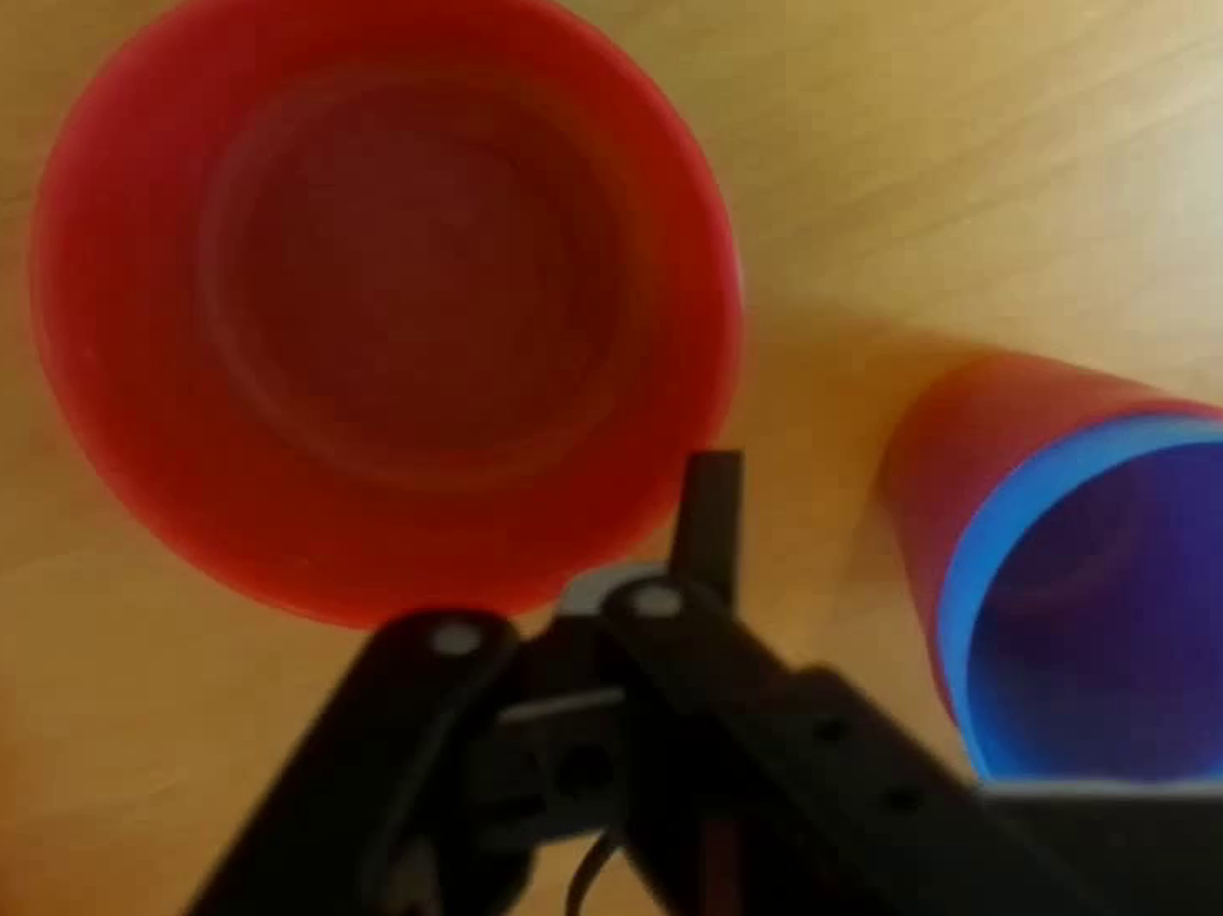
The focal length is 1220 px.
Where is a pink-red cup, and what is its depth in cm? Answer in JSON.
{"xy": [950, 466], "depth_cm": 23.0}
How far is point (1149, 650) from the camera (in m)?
0.25
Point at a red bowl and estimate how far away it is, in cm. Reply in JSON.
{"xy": [395, 267], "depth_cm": 25.6}
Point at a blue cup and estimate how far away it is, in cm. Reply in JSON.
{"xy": [1140, 615], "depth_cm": 26.1}
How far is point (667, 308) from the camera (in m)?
0.25
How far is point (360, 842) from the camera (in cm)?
8.7
